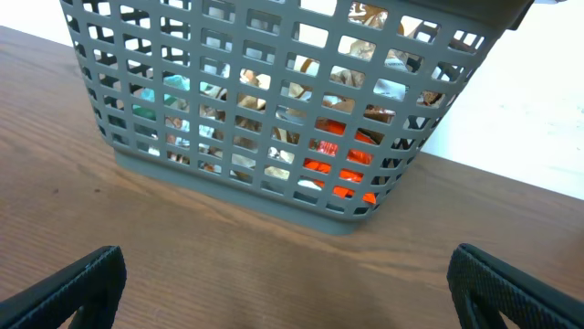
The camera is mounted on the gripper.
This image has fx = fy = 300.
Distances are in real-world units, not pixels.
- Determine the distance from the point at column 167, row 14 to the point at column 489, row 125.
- ~586 mm
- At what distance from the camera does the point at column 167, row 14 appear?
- ~231 mm
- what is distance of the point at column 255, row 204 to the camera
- ~352 mm
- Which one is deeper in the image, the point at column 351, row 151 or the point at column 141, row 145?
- the point at column 141, row 145
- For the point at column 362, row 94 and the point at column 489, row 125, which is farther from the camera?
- the point at column 489, row 125
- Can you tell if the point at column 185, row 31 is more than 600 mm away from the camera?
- no
